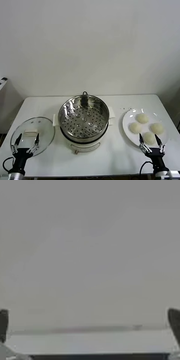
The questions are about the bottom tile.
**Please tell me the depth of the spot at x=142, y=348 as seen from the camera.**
24.6 in

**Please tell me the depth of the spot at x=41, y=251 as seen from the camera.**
26.2 in

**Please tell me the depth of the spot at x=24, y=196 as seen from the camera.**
25.3 in

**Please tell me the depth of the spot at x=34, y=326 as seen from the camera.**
27.3 in

